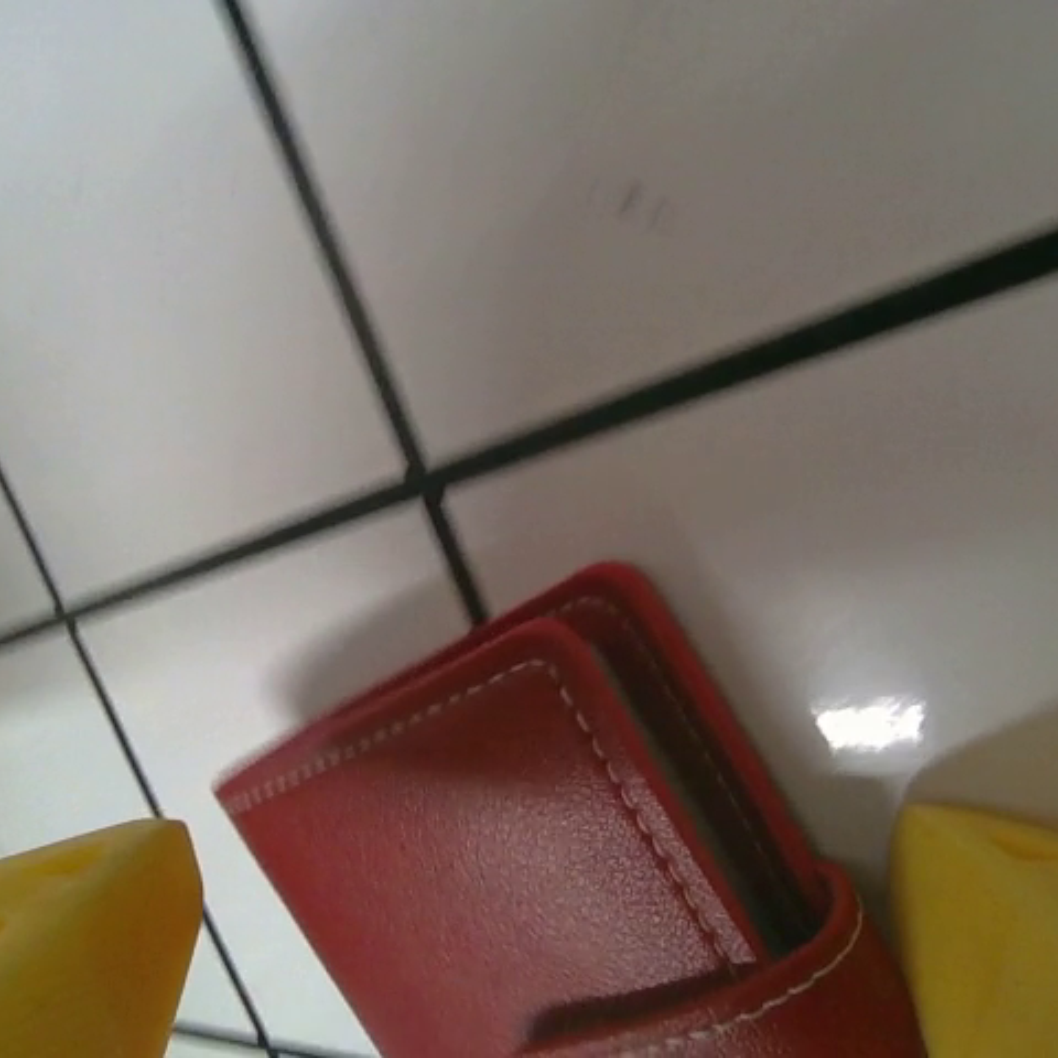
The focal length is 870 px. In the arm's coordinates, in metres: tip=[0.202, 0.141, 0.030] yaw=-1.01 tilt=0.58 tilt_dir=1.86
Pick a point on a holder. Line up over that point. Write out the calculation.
Holder: pixel (479, 862)
Going straight down, the gripper lands at: (550, 847)
Error right in the image ≈ -0.009 m
Error up in the image ≈ -0.005 m
Image right, in the arm's axes = (cos(yaw), sin(yaw)) = (cos(-1.01), sin(-1.01)) = (0.532, -0.847)
Image up, in the arm's axes = (-sin(yaw), cos(yaw)) = (0.847, 0.532)
Move = error right × image right + error up × image up = -0.009 × (0.532, -0.847) + (-0.005) × (0.847, 0.532) = (-0.009, 0.005) m
New position = tip + move = (0.202, 0.141) + (-0.009, 0.005) = (0.193, 0.146) m
Distance to move = √((-0.009)² + 0.005²) = 0.010 m
Lined up before moving (within 0.02 m)? 0.010 < 0.02, so yes
